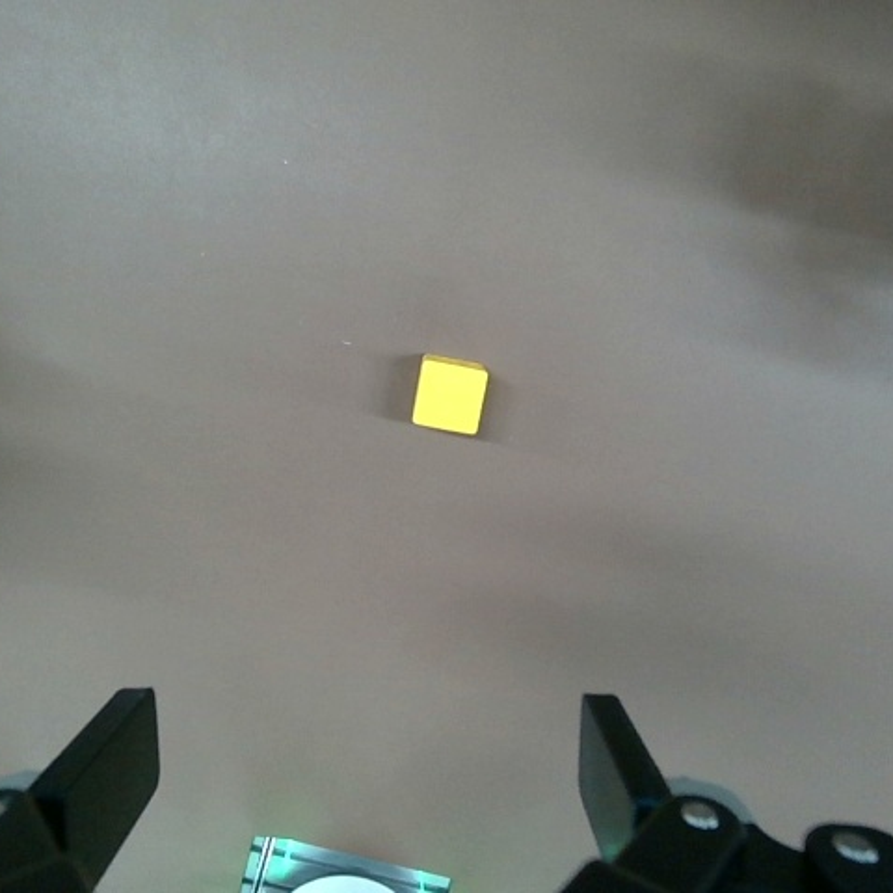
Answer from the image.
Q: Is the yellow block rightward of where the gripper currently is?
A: yes
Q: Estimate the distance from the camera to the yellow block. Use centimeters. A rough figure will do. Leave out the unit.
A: 54
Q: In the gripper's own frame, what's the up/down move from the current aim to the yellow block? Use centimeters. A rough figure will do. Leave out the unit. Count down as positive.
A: -5
